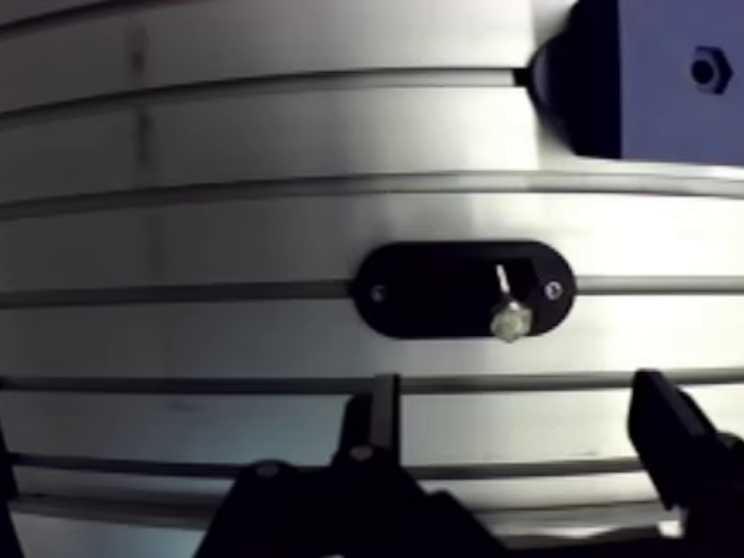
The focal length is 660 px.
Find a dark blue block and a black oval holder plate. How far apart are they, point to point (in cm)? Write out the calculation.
Dark blue block: pixel (661, 70), depth ≈ 21.7 cm
Black oval holder plate: pixel (425, 294), depth ≈ 29.9 cm
Offset in the image plane ≈ 11.8 cm
Depth offset = 29.9 − 21.7 = 8.2 cm
Distance = √(offset in the image plane² + depth offset²) = √(11.8² + 8.2²) = 14.4 cm
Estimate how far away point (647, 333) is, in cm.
31.7
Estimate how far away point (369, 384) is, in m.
0.33
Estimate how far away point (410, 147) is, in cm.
29.5
